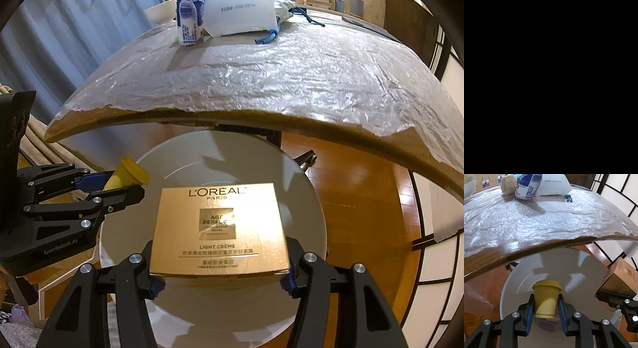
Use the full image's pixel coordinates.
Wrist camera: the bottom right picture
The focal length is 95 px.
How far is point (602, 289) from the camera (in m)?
0.11
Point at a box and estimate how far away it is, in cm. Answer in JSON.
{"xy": [622, 280], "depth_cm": 8.7}
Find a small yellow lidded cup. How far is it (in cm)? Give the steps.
Position in the image: (546, 298)
Endpoints: (546, 279), (546, 318)
Apparent span = 318 − 279 = 39 px
Actual span ≈ 4.3 cm
Depth = focal length × actual span ÷ apparent span = 95 × 4.3 ÷ 39 = 10.5 cm
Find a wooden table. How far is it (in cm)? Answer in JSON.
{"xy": [469, 269], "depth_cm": 6.4}
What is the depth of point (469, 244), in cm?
7.3
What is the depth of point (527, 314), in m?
0.08
